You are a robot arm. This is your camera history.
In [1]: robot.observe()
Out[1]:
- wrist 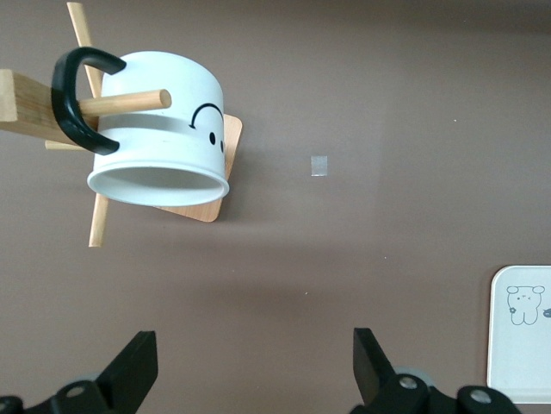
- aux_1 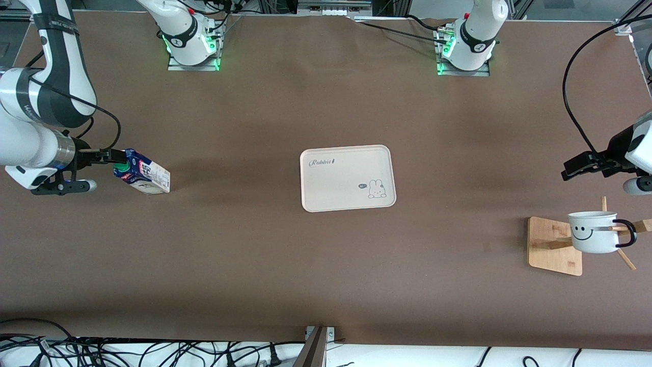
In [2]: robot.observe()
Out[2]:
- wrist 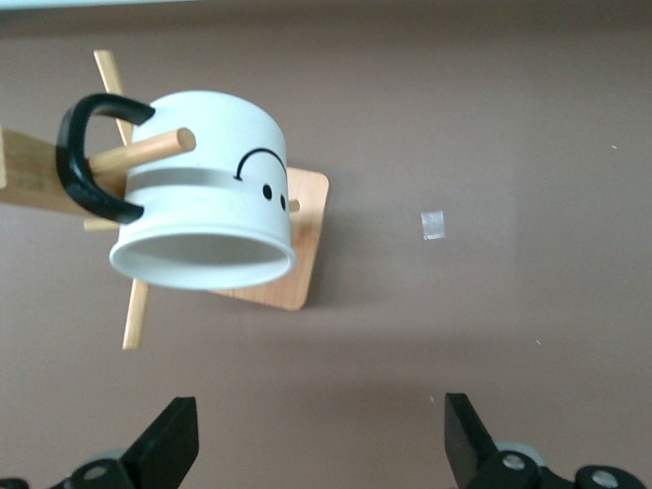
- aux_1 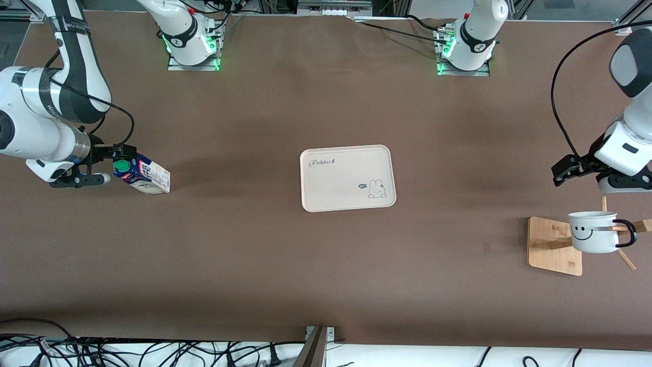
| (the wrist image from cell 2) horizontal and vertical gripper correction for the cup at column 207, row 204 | 5.6 centimetres to the left and 7.9 centimetres up. |
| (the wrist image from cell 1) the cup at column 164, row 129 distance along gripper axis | 5.3 centimetres. |
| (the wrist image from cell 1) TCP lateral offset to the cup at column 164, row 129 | 6.1 centimetres to the left. |
